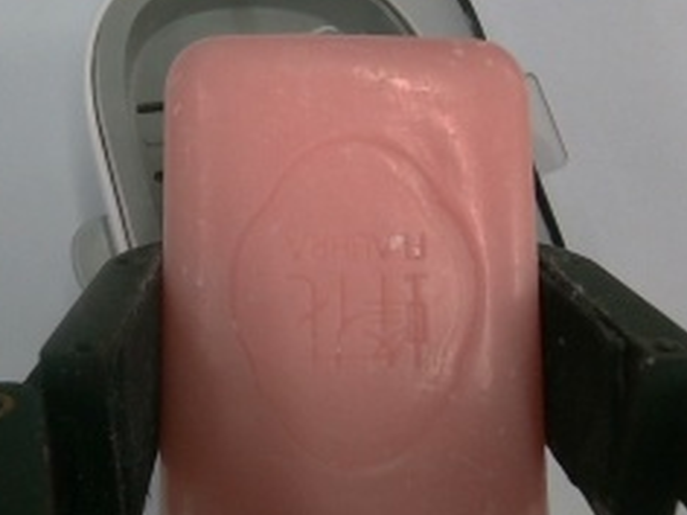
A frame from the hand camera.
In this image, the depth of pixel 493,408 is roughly 8.2 centimeters.
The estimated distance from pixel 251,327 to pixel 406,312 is 2.0 centimeters.
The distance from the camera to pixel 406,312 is 8.2 centimeters.
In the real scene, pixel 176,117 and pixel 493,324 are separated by 5.0 centimeters, point to point.
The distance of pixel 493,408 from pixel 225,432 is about 3.4 centimeters.
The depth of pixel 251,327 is 8.0 centimeters.
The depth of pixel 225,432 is 7.9 centimeters.
